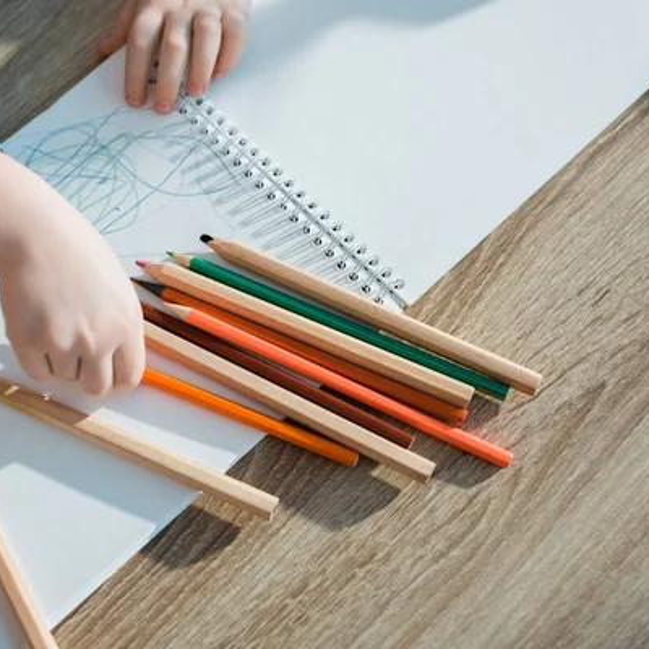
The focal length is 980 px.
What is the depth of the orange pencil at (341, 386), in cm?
57.9
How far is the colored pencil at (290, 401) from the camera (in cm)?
57.8
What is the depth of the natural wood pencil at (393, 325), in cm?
59.2
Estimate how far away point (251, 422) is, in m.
0.584
